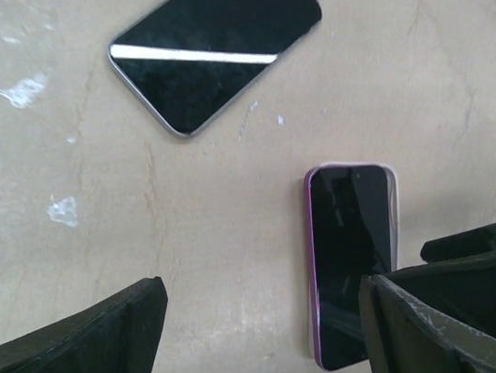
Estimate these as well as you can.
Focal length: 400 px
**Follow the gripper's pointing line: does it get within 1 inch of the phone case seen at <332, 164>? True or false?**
False.

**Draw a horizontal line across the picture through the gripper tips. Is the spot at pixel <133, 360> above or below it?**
Below.

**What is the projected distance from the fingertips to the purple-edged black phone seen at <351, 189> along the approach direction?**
5.3 inches.

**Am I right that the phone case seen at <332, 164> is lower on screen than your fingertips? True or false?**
False.

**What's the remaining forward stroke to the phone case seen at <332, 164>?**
5.8 inches.

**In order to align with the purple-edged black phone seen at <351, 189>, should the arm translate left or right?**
Right.

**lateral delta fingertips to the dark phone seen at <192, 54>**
Left by 2.0 inches.

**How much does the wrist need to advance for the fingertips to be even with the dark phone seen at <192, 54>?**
6.3 inches.

